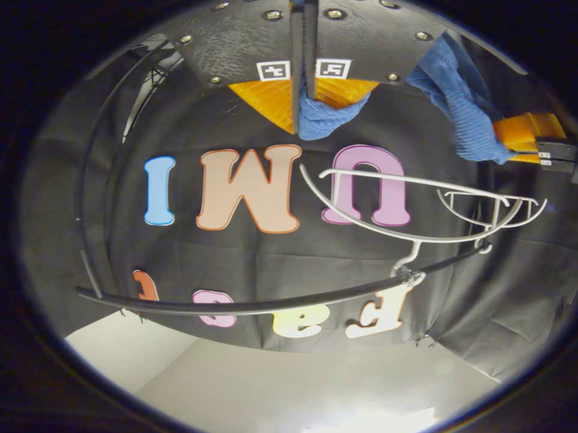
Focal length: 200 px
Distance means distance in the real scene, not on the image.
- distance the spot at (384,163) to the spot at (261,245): 490 millimetres
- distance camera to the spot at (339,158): 530 millimetres
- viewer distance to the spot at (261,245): 615 millimetres
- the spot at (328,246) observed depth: 591 millimetres
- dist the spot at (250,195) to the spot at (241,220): 97 millimetres
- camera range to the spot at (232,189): 584 millimetres
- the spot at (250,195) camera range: 579 millimetres
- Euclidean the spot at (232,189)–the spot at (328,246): 366 millimetres
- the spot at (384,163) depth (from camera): 524 millimetres
